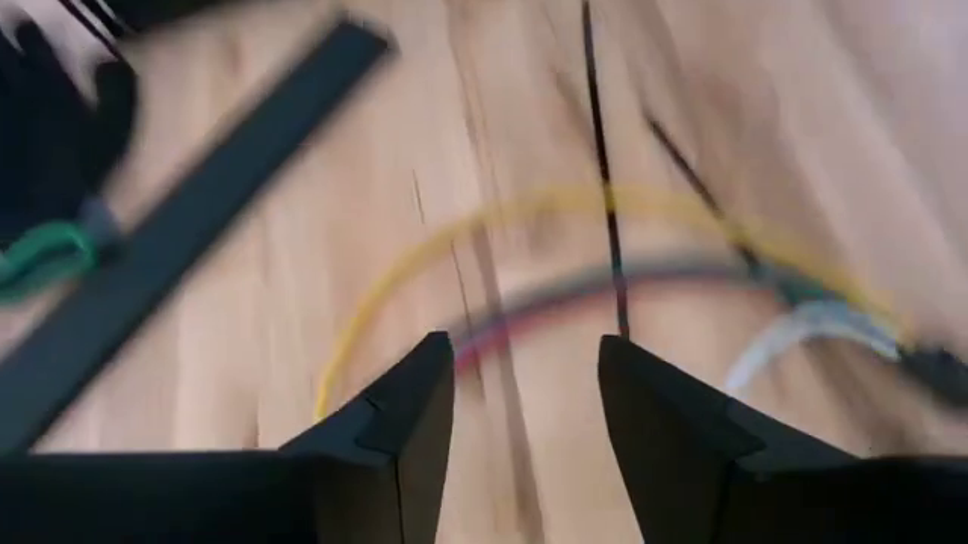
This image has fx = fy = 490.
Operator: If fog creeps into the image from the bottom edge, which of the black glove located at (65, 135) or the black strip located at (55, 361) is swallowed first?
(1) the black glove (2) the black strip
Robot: (2)
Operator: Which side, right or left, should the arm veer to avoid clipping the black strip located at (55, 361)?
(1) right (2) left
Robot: (1)
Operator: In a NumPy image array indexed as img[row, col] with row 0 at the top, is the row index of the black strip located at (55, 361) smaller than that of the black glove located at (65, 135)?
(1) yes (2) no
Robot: (2)
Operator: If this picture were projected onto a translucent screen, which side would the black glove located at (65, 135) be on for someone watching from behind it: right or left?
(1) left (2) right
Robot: (2)
